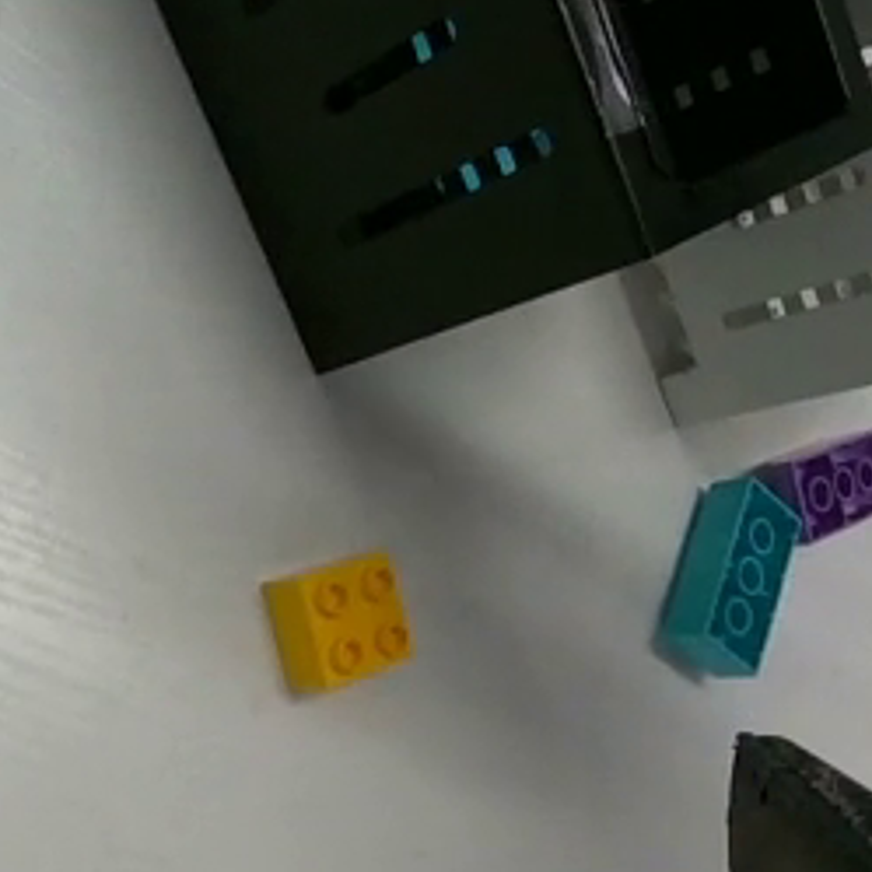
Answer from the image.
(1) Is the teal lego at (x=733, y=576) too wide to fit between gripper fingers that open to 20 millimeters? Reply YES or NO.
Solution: YES.
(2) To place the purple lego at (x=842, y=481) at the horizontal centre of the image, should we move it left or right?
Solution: Left.
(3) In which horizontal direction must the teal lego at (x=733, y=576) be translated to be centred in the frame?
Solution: Left.
